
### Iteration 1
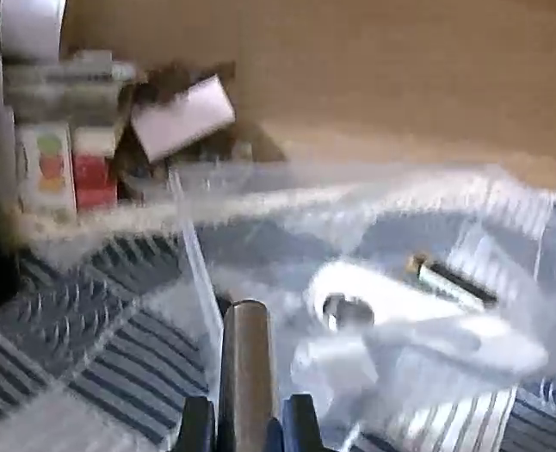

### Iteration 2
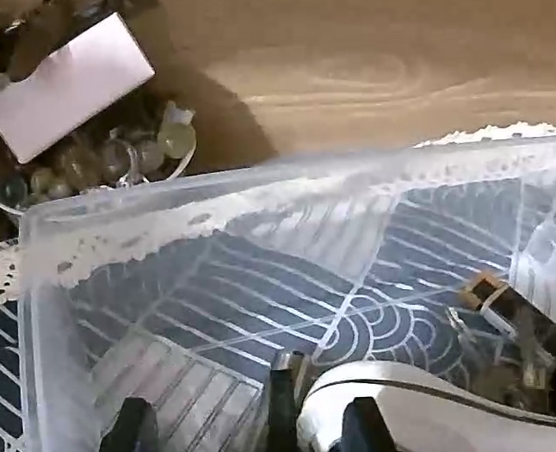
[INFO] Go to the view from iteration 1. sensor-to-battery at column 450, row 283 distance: 35.9 cm.
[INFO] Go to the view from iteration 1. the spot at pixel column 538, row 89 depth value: 50.8 cm.
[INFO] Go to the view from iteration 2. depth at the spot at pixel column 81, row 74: 20.8 cm.
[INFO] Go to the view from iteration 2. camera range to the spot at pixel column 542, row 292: 25.0 cm.
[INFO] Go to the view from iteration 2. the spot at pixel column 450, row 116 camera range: 36.6 cm.
